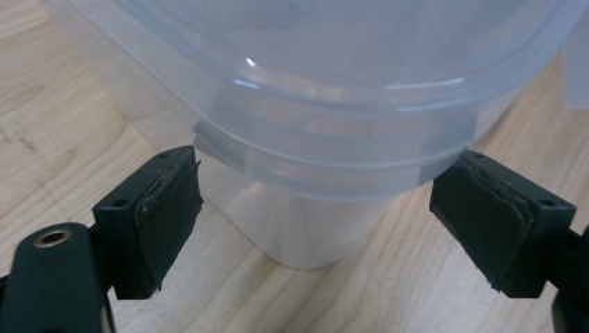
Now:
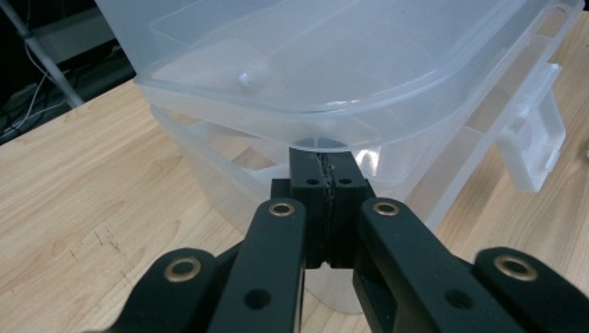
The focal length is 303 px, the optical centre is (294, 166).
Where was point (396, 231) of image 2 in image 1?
on the gripper
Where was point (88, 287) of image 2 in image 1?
out of view
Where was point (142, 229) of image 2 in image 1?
[72, 124]
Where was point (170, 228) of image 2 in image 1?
[114, 124]
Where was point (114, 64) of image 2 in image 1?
out of view
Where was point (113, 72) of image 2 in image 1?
out of view
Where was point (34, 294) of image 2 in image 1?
out of view
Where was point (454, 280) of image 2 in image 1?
on the gripper
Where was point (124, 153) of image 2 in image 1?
[47, 23]
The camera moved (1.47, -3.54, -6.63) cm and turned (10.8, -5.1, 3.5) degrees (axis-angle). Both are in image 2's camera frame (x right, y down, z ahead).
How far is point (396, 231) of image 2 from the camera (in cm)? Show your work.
Same point in image 1: it moves with the camera, so can't triangulate
Depth ≈ 6.8 cm
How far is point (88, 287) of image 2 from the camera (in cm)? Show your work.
Same point in image 1: out of view, so can't triangulate
Depth ≈ 21.8 cm
